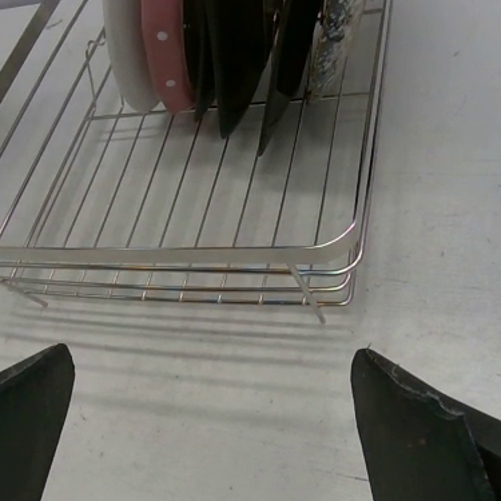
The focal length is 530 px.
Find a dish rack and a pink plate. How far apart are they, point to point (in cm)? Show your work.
Dish rack: at (74, 195), depth ≈ 49.8 cm
Pink plate: at (162, 27), depth ≈ 36.1 cm
Gap in the image plane ≈ 13.6 cm
Depth gap = 49.8 − 36.1 = 13.7 cm
Total distance = √(gap in the image plane² + depth gap²) = √(13.6² + 13.7²) = 19.3 cm
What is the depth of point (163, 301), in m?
0.403
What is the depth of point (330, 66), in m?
0.321
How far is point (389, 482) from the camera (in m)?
0.116
